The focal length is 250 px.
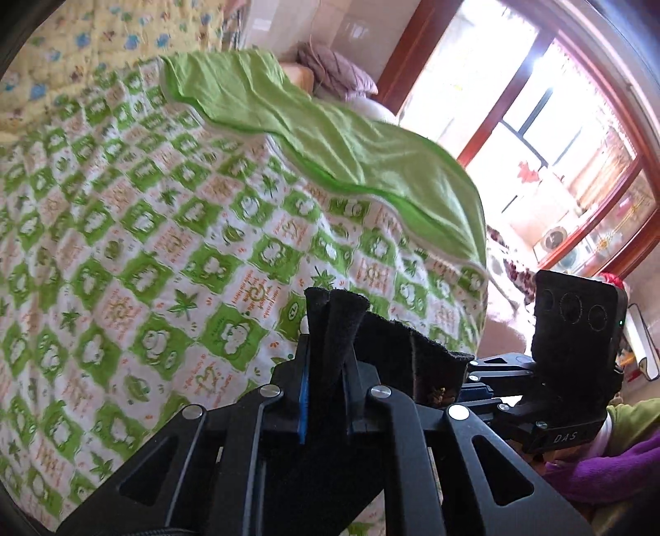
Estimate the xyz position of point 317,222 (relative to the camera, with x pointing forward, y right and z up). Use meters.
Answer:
(0.269, -0.007, 0.058)

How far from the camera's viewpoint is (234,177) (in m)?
0.26

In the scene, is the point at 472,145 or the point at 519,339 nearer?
the point at 519,339

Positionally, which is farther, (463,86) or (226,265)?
(463,86)

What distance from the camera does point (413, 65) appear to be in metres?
1.16

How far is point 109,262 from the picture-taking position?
0.17m

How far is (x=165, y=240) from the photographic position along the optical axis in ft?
0.66

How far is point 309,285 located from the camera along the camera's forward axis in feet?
0.72

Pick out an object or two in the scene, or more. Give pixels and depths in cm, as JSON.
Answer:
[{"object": "green-checked bedspread", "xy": [136, 231], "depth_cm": 19.2}, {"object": "green blanket", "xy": [314, 136], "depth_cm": 36.7}]

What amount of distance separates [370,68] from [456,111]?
2.242 feet

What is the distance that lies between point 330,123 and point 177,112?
0.27m

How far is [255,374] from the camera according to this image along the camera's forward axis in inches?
6.70

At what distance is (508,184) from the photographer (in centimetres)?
205.1

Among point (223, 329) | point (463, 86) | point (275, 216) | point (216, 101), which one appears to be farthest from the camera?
point (463, 86)

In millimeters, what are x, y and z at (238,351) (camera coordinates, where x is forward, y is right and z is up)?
(175, -64, -55)

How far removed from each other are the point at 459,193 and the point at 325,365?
1.389ft

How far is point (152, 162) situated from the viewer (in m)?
0.23

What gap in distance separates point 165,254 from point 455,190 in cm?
44.6
